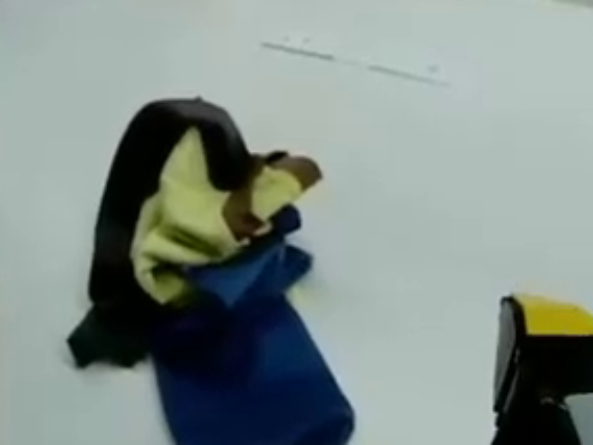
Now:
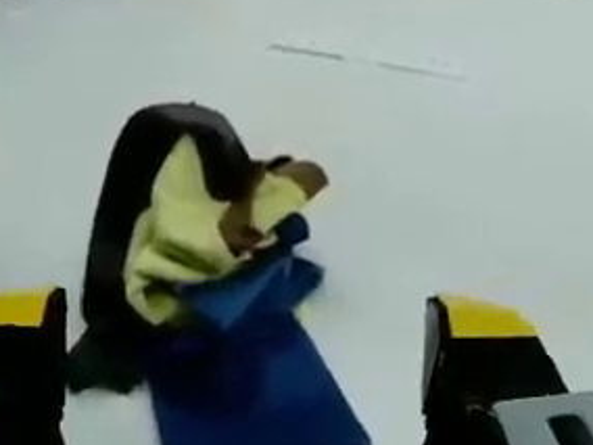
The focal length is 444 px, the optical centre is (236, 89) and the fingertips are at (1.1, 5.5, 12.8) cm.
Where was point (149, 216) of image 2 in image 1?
[156, 202]
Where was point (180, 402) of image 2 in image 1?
[184, 375]
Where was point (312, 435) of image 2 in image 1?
[301, 406]
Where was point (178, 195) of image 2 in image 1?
[185, 183]
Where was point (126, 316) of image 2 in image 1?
[133, 295]
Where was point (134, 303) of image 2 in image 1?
[143, 283]
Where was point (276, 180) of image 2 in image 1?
[274, 173]
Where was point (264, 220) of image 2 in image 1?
[263, 209]
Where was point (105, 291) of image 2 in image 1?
[113, 271]
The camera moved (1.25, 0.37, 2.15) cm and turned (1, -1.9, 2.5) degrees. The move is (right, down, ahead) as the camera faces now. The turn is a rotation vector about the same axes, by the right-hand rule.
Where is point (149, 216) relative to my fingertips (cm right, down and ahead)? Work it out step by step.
Same point in image 1: (156, 202)
Lens distortion: small
With the camera's turn undone = (156, 202) rotated by (-1, 1.9, -2.5) degrees = (176, 213)
Parallax in x = 176 - 149 = 27 px
Pixels from centre = 176 - 236 = -60 px
Depth = (focal length * move right - pixels from centre * move ahead) / parallax = (444 * 1.25 - (-60) * 2.15) / 27 = (555 - (-129)) / 27 = 684 / 27 = 25.3 cm
Right of the camera: about -5.2 cm
Down from the camera: about 7.5 cm
From the fingertips = (right, down, depth) - fingertips = (-5.2, 7.5, 25.3) - (1.1, 5.5, 12.8) = (-6.3, 2.0, 12.5) cm
Between the fingers? no
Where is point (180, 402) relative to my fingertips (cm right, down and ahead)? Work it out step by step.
Same point in image 1: (184, 375)
Lens distortion: too large to triangulate
Estimated depth: about 18.4 cm
Right of the camera: about -2.8 cm
Down from the camera: about 15.9 cm
From the fingertips = (right, down, depth) - fingertips = (-2.8, 15.9, 18.4) - (1.1, 5.5, 12.8) = (-3.9, 10.4, 5.6) cm
Between the fingers? no
